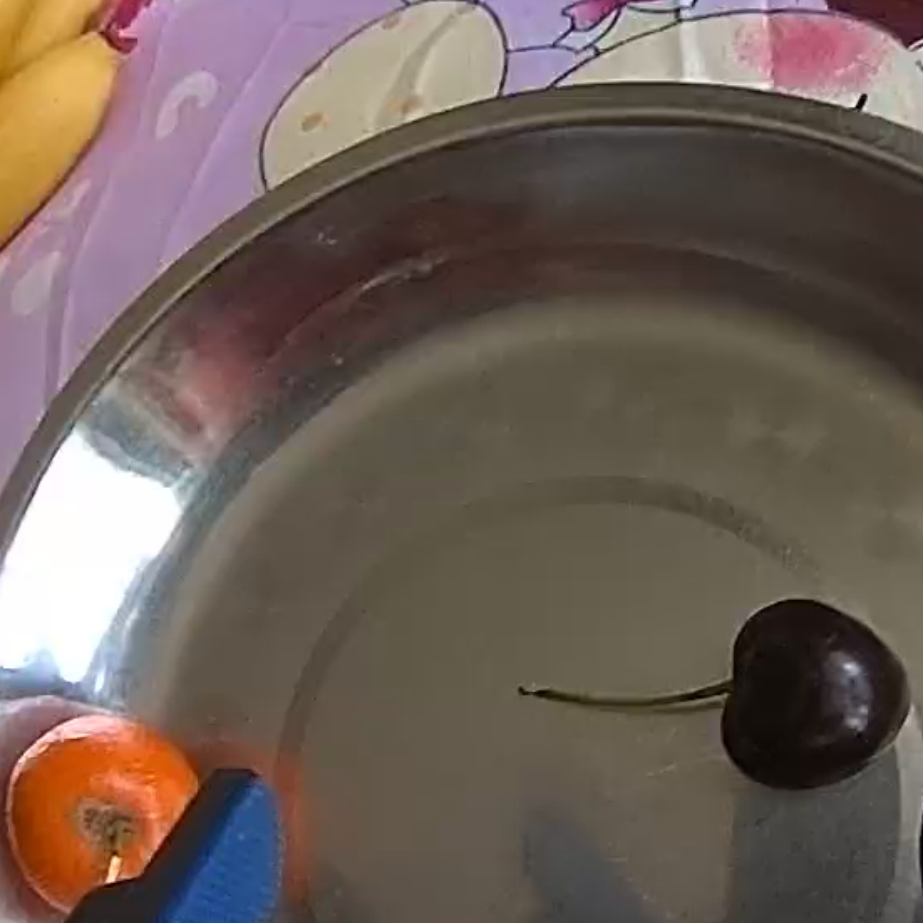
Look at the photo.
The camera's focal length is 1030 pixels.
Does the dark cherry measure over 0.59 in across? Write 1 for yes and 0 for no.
1

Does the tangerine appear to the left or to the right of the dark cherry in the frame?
left

